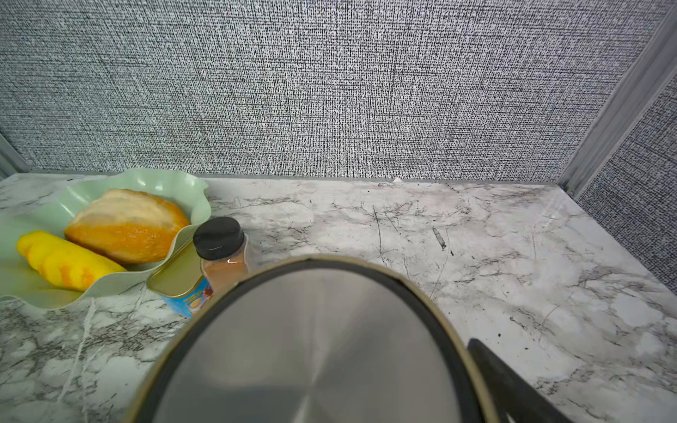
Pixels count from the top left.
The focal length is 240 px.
Input: Is the spice jar near <219, 238> on the gripper's right or left side?
Output: Left.
Input: What distance along the pointing axis separates the jaws from the tin near <177, 282>?
Output: 128 millimetres.
Input: In this wrist-cam shot, is the tin near <177, 282> on the left or the right side of the fingers?
Output: Left.
Input: Report the distance the spice jar near <219, 238> lies ahead of the fingertips along the gripper's heading.
Output: 124 millimetres.
